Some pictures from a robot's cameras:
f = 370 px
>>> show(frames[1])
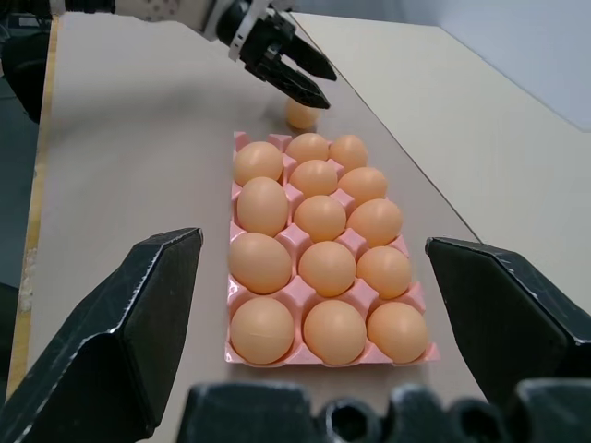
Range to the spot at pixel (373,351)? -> 22.3 cm
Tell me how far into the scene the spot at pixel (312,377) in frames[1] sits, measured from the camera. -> 23.7 cm
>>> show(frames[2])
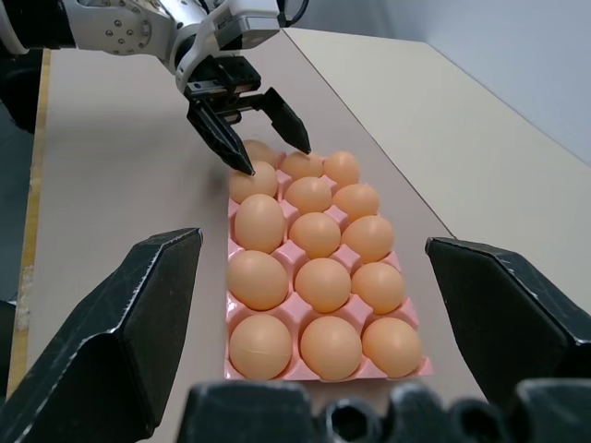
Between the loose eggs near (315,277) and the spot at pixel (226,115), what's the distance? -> 18.3 cm
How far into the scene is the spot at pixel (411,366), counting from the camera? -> 23.4 cm
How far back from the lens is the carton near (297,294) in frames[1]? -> 23.8 cm
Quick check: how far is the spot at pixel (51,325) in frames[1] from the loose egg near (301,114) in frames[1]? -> 30.7 cm
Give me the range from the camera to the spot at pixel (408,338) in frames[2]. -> 23.8 cm
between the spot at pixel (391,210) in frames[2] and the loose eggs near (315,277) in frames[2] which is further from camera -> the spot at pixel (391,210) in frames[2]
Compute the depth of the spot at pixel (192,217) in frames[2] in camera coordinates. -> 32.7 cm
